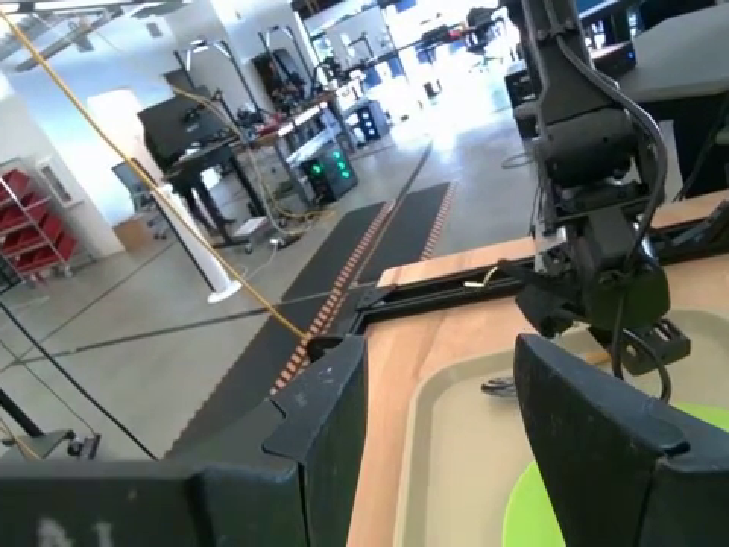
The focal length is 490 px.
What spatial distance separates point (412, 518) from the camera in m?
0.449

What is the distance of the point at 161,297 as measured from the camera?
13.555 ft

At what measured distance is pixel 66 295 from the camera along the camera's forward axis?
525.6cm

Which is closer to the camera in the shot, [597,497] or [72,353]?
[597,497]

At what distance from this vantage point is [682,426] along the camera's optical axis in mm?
64

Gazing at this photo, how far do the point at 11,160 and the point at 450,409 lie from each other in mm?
6239

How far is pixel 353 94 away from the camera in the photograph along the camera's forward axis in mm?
5313

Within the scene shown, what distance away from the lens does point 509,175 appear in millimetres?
3428

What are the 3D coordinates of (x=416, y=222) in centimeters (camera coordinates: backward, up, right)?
(-331.2, 34.2, 35.9)

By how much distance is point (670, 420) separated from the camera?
0.216ft

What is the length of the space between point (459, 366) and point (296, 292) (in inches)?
99.40

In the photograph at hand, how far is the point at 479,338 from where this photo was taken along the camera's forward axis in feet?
2.147

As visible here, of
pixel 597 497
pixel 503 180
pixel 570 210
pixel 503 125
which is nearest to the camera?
pixel 597 497

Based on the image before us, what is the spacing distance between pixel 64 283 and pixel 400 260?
4536 mm

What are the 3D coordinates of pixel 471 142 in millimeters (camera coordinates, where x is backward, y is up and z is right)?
(-4596, 1239, 1016)

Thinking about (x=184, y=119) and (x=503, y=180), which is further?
(x=184, y=119)

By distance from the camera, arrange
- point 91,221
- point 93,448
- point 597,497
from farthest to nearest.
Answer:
point 91,221 → point 93,448 → point 597,497

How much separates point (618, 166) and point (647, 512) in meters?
0.377

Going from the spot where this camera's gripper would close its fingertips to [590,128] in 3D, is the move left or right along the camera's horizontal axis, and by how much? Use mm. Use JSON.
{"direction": "right", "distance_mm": 161}

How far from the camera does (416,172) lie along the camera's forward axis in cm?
437.3

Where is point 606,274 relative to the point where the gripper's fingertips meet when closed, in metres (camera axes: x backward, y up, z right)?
(-0.248, 0.020, 0.164)

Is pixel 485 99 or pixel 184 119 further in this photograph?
pixel 485 99

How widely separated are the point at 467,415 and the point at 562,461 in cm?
48.6

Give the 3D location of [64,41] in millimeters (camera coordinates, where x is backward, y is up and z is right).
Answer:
(-4740, 2155, -2781)

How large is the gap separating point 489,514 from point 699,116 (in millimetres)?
691

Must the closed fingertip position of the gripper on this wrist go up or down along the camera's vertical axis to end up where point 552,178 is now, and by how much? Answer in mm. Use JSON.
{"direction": "up", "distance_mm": 98}

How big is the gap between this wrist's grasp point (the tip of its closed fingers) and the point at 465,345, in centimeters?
56.0
